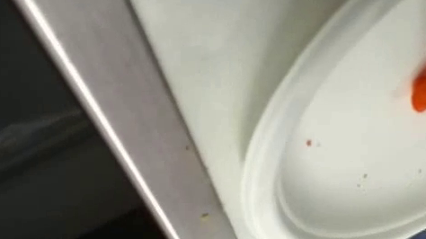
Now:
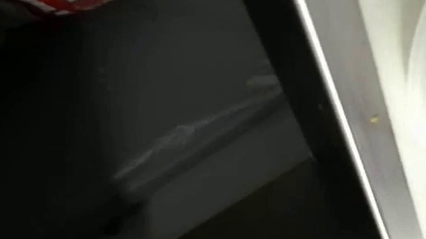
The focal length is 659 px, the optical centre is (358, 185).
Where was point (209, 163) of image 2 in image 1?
[50, 166]
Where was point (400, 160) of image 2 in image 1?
out of view
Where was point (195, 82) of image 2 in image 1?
[37, 74]
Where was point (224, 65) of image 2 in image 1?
hidden
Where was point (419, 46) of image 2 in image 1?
[252, 161]
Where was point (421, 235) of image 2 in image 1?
out of view
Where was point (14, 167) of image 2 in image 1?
out of view
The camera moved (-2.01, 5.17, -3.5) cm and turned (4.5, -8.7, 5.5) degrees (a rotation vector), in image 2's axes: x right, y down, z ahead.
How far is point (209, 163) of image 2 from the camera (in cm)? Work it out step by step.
In image 1: (50, 166)
Lens distortion: small
With the camera's turn undone = (50, 166) rotated by (-4.5, 8.7, -5.5) degrees = (166, 241)
Parallax in y = 241 − 163 = 78 px
Pixels from centre = 241 − 185 = 56 px
Depth = (focal length × move down − pixels from centre × move ahead) ÷ parallax = (659 × 5.17 − 56 × (-3.5)) ÷ 78 = (3407.03 − (-196)) ÷ 78 = 3603.03 ÷ 78 = 46.2 cm
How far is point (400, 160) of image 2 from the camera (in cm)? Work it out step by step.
In image 1: out of view, so can't triangulate
Depth ≈ 26.0 cm
